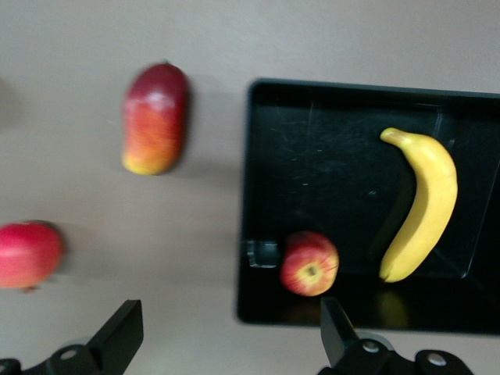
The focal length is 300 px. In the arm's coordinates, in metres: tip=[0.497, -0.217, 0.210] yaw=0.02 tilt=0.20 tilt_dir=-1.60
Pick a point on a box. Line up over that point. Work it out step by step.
Box: pixel (244, 196)
Going straight down, the gripper lands at: (242, 216)
Offset right in the image: about 0.003 m
Offset up in the image: about 0.020 m
Image right, in the arm's axes = (cos(yaw), sin(yaw)) = (cos(0.02), sin(0.02)) = (1.000, 0.020)
Image up, in the arm's axes = (-sin(yaw), cos(yaw)) = (-0.020, 1.000)
Move = offset right * image right + offset up * image up = 0.003 * (1.000, 0.020) + 0.020 * (-0.020, 1.000) = (0.003, 0.020) m
Target = tip + move = (0.497, -0.217) + (0.003, 0.020) = (0.500, -0.197) m
Length of the move = sqrt(0.003^2 + 0.020^2) = 0.02022 m
Already lined up (within 0.02 m)? 0.02022 >= 0.02, so no
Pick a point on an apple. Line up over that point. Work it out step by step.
Apple: pixel (309, 263)
Going straight down, the gripper lands at: (242, 216)
Offset right in the image: about 0.072 m
Offset up in the image: about -0.068 m
Image right, in the arm's axes = (cos(yaw), sin(yaw)) = (cos(0.02), sin(0.02)) = (1.000, 0.020)
Image up, in the arm's axes = (-sin(yaw), cos(yaw)) = (-0.020, 1.000)
Move = offset right * image right + offset up * image up = 0.072 * (1.000, 0.020) + (-0.068) * (-0.020, 1.000) = (0.073, -0.067) m
Target = tip + move = (0.497, -0.217) + (0.073, -0.067) = (0.570, -0.284) m
Length of the move = sqrt(0.073^2 + (-0.067)^2) = 0.099 m
Already lined up (within 0.02 m)? 0.099 >= 0.02, so no
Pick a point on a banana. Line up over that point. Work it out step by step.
Banana: pixel (426, 204)
Going straight down, the gripper lands at: (242, 216)
Offset right in the image: about 0.209 m
Offset up in the image: about -0.011 m, after correcting for the viewing angle (in raw pixels, the point is above the landing spot)
Image right, in the arm's axes = (cos(yaw), sin(yaw)) = (cos(0.02), sin(0.02)) = (1.000, 0.020)
Image up, in the arm's axes = (-sin(yaw), cos(yaw)) = (-0.020, 1.000)
Move = offset right * image right + offset up * image up = 0.209 * (1.000, 0.020) + (-0.011) * (-0.020, 1.000) = (0.209, -0.007) m
Target = tip + move = (0.497, -0.217) + (0.209, -0.007) = (0.706, -0.224) m
Length of the move = sqrt(0.209^2 + (-0.007)^2) = 0.209 m
Already lined up (within 0.02 m)? 0.209 >= 0.02, so no
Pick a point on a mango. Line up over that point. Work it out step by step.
Mango: pixel (155, 119)
Going straight down, the gripper lands at: (242, 216)
Offset right in the image: about -0.084 m
Offset up in the image: about 0.091 m
Image right, in the arm's axes = (cos(yaw), sin(yaw)) = (cos(0.02), sin(0.02)) = (1.000, 0.020)
Image up, in the arm's axes = (-sin(yaw), cos(yaw)) = (-0.020, 1.000)
Move = offset right * image right + offset up * image up = -0.084 * (1.000, 0.020) + 0.091 * (-0.020, 1.000) = (-0.086, 0.089) m
Target = tip + move = (0.497, -0.217) + (-0.086, 0.089) = (0.411, -0.128) m
Length of the move = sqrt((-0.086)^2 + 0.089^2) = 0.124 m
Already lined up (within 0.02 m)? 0.124 >= 0.02, so no
